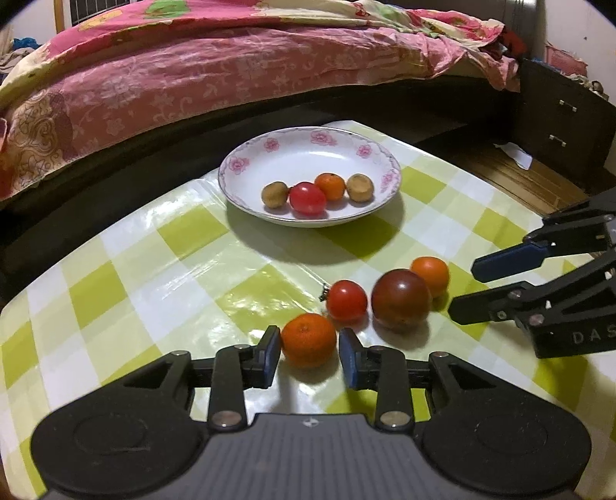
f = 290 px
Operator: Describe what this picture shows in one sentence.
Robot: A black robot gripper reaches around a round orange fruit on a green and white checked cloth, with other small round produce nearby, a flowered dish behind, a bed with pink bedding in the background, and a second black gripper at the right.
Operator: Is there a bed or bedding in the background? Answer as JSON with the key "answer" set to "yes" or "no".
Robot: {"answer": "yes"}
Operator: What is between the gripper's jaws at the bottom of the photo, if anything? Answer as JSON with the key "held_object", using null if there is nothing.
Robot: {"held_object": "round orange fruit"}
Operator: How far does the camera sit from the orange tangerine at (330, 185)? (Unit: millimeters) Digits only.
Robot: 262
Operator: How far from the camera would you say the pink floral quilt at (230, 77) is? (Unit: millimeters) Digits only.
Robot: 283
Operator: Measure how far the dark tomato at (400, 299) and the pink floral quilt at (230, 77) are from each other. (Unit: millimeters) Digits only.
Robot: 314
